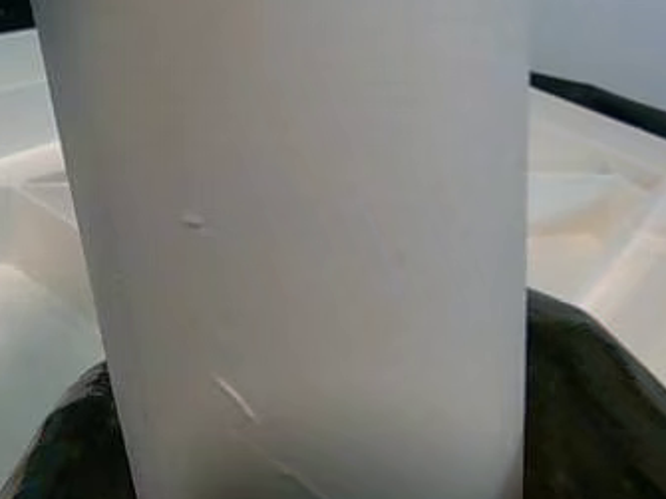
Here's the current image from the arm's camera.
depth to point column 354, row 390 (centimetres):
6.1
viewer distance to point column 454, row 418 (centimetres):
6.5
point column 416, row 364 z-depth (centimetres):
6.2
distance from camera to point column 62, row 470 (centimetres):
6.5
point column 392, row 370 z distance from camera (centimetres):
6.1
